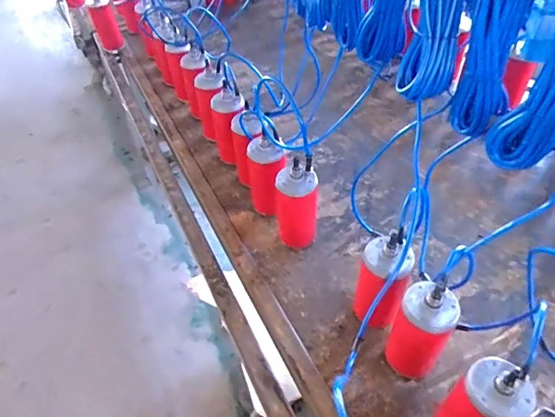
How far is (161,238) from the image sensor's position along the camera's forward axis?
1799 millimetres

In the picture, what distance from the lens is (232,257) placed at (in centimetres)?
83.5

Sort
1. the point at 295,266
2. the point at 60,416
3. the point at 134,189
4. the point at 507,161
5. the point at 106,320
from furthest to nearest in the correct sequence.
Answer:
1. the point at 134,189
2. the point at 106,320
3. the point at 60,416
4. the point at 295,266
5. the point at 507,161

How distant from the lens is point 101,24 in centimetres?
132.5

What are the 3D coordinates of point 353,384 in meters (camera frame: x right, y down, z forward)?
(0.120, 0.279, 0.644)

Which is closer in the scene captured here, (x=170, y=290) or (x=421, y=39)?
(x=421, y=39)

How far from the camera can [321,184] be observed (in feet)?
3.044

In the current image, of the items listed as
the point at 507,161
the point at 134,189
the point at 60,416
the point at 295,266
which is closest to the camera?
the point at 507,161

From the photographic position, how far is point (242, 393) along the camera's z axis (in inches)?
52.85

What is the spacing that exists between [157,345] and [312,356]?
100.3 cm

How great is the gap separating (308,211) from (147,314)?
1.081m

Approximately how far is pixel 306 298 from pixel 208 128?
50.8 centimetres

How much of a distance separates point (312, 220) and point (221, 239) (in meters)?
0.208

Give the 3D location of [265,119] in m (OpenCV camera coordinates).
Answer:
(-0.022, -0.170, 0.774)

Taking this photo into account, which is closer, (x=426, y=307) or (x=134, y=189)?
(x=426, y=307)

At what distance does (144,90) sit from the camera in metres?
1.177

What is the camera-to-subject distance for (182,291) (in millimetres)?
1621

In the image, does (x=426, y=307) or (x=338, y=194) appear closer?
(x=426, y=307)

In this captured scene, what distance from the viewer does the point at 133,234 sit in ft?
5.905

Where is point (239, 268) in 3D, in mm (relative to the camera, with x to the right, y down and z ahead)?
(-74, 118, 796)

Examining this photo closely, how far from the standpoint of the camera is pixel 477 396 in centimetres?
47.3

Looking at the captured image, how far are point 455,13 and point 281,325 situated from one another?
21.12 inches

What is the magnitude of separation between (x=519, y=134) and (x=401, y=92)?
0.554ft
